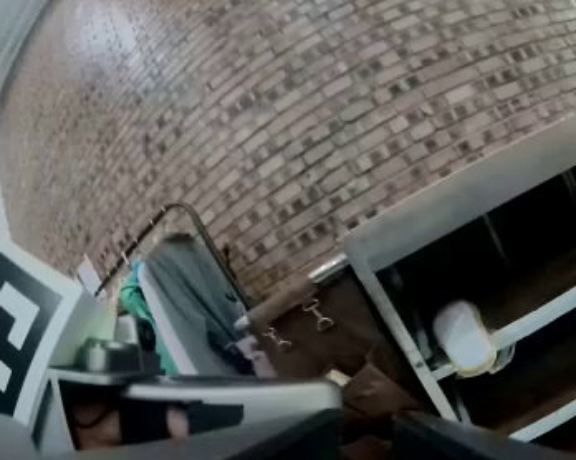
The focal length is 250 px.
- What's the as-the-crow-flies distance from the point at (x=247, y=321) to the white slipper at (x=467, y=336)?
- about 459 mm
- Which one's further back, the point at (x=350, y=411) or the white slipper at (x=467, y=336)?
- the point at (x=350, y=411)
- From the viewpoint of this shot, is the point at (x=247, y=321) under 200 mm away? Write 1 for yes and 0 for no.
- 0
- Which is the closer of the two, the point at (x=394, y=136) or the point at (x=563, y=388)?
- the point at (x=563, y=388)
- Estimate the true distance between the point at (x=321, y=333) and the point at (x=394, y=136).
- about 771 mm
